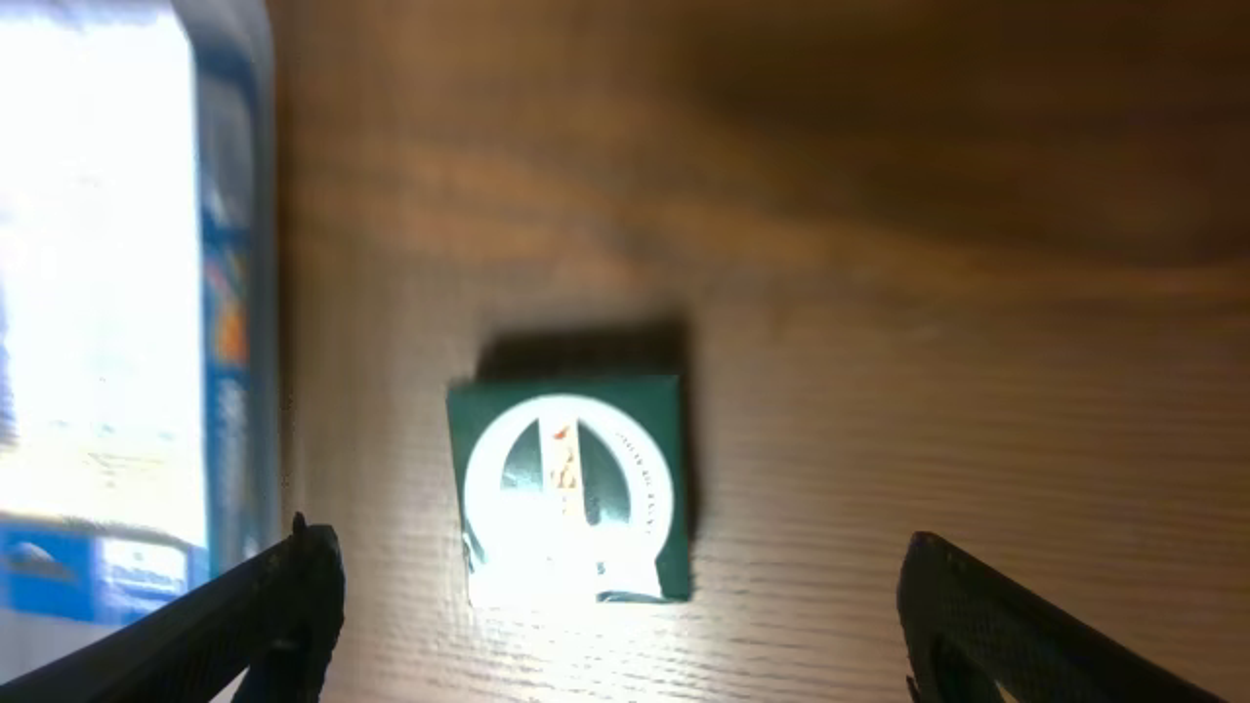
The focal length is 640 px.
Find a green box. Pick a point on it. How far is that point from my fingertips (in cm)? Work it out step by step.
Where the fingertips would meet: pixel (617, 581), depth ≈ 9.5 cm
Green box: pixel (567, 446), depth ≈ 17.0 cm
Forward = object depth - fingertip depth = 17.0 - 9.5 = 7.5 cm
Right of the fingertips ≈ -1.4 cm
Down from the fingertips ≈ -0.9 cm
Total distance = √(forward² + right² + down²) = √(7.5² + (-1.4)² + (-0.9)²) = 7.7 cm
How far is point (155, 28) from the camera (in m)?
0.175
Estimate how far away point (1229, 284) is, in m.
0.171
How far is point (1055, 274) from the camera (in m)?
0.175
